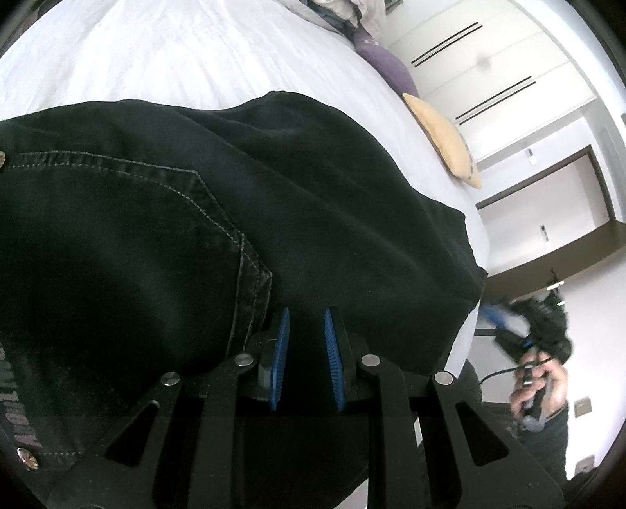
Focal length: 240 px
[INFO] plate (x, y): not in frame
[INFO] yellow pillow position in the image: x=446, y=133
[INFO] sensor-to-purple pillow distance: 80.1 centimeters
